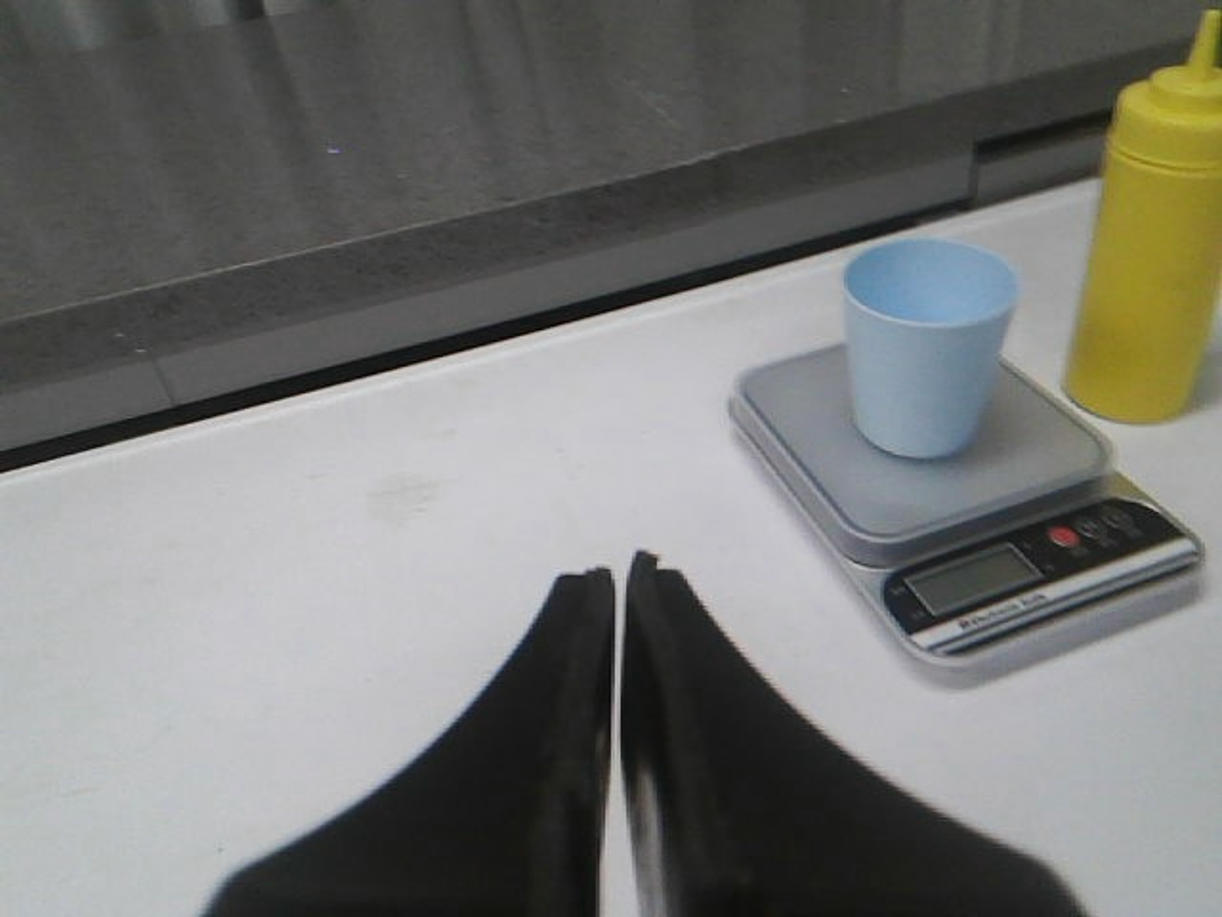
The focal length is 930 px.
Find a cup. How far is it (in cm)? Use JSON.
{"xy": [927, 300], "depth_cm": 45.2}
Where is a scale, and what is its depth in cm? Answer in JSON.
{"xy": [1007, 553], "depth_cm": 41.9}
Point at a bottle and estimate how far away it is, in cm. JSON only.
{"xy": [1156, 253], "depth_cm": 45.3}
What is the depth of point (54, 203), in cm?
65.8
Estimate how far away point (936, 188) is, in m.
0.699
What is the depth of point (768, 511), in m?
0.484
